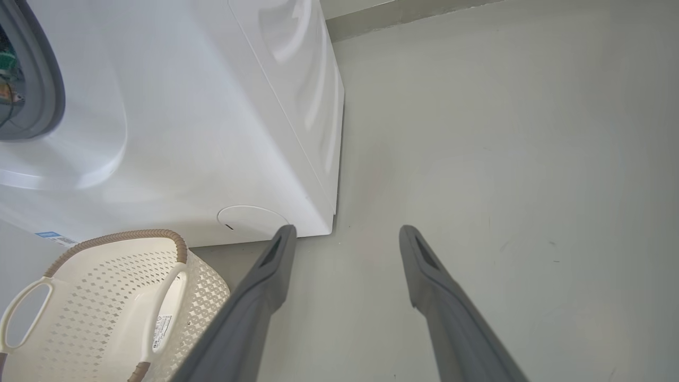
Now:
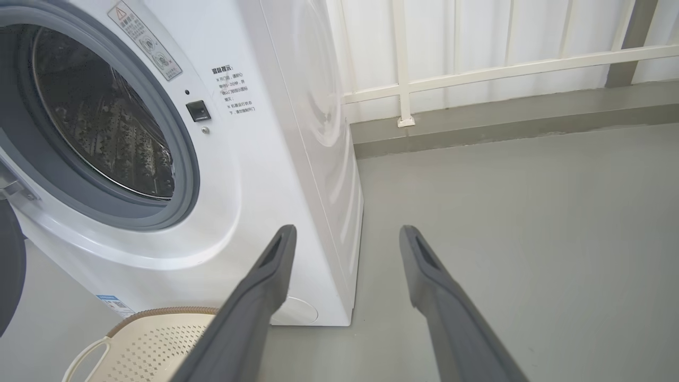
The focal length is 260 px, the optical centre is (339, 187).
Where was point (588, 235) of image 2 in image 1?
[627, 101]
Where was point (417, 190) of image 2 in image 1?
[410, 70]
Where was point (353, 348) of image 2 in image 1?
[337, 257]
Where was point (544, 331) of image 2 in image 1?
[571, 219]
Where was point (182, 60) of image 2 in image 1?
out of view
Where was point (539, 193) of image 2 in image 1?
[566, 55]
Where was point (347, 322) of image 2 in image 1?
[327, 231]
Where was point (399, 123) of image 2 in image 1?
out of view
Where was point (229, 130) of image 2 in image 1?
out of view
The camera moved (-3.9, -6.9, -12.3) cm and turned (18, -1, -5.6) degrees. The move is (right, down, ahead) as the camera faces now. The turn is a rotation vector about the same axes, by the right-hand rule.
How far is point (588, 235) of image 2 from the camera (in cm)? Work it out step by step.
Match in image 1: (627, 101)
Lens distortion: too large to triangulate
Depth ≈ 54.6 cm
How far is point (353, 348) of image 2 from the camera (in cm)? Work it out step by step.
Match in image 1: (337, 257)
Lens distortion: small
Without the rotation = (337, 257) rotated by (-18, 1, 5.6) degrees = (329, 356)
Disparity in x = 329 − 353 = -24 px
Pixels from centre = 329 − 339 = -10 px
Depth = (focal length × move right − pixels from centre × move ahead) ÷ disparity = (260 × (-3.9) − (-10) × (-12.3)) ÷ (-24) = (-1014 − 123) ÷ (-24) = -1137 ÷ (-24) = 47.4 cm
